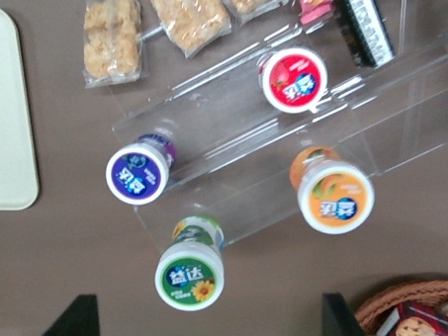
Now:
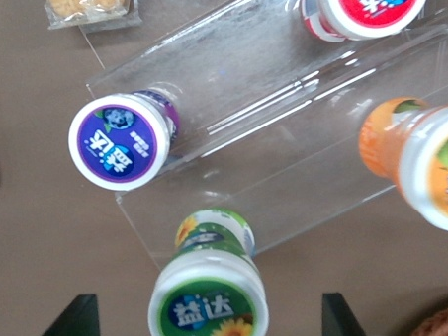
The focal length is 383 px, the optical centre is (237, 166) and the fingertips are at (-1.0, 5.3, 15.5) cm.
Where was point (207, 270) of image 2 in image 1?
[188, 253]
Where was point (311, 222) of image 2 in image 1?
[261, 225]
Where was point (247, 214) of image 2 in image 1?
[219, 219]
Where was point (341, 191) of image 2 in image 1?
[280, 204]
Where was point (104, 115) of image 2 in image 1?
[128, 158]
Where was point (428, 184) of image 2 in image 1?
[309, 206]
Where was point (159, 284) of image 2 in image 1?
[162, 260]
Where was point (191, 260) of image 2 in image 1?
[179, 247]
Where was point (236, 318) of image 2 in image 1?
[205, 280]
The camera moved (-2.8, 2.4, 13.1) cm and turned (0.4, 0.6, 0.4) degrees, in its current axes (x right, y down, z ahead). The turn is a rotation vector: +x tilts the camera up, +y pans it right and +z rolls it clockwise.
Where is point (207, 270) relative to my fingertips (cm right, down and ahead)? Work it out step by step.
In image 1: (188, 253)
Lens distortion: small
With the camera's turn undone = (188, 253) rotated by (-0.4, -0.6, -0.4) degrees = (184, 256)
Disparity in x = 184 − 207 = -23 px
Pixels from centre = 184 − 237 = -53 px
Depth = (focal length × move right − pixels from centre × move ahead) / disparity = (383 × (-2.8) − (-53) × 13.1) / (-23) = (-1072.4 − (-694.3)) / (-23) = -378.1 / (-23) = 16.4 cm
Right of the camera = (x − centre x) × depth / focal length = (207 − 237) × 16.4 / 383 = -1.3 cm
Down from the camera = (y − centre y) × depth / focal length = (270 − 166) × 16.4 / 383 = 4.5 cm
Offset = (right, down, depth) − fingertips = (-1.3, 4.5, 16.4) − (-1.0, 5.3, 15.5) = (-0.3, -0.8, 0.9) cm
Between the fingers? maybe
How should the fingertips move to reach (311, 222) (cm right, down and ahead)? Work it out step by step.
In image 1: (261, 225)
Lens distortion: small
With the camera's turn undone = (261, 225) rotated by (-0.4, -0.6, -0.4) degrees = (257, 228)
Disparity in x = 257 − 311 = -54 px
Pixels from centre = 257 − 237 = 20 px
Depth = (focal length × move right − pixels from centre × move ahead) / disparity = (383 × (-2.8) − 20 × 13.1) / (-54) = (-1072.4 − 262) / (-54) = -1334.4 / (-54) = 24.7 cm
Right of the camera = (x − centre x) × depth / focal length = (311 − 237) × 24.7 / 383 = 4.8 cm
Down from the camera = (y − centre y) × depth / focal length = (222 − 166) × 24.7 / 383 = 3.6 cm
Offset = (right, down, depth) − fingertips = (4.8, 3.6, 24.7) − (-1.0, 5.3, 15.5) = (5.8, -1.7, 9.2) cm
Between the fingers? no
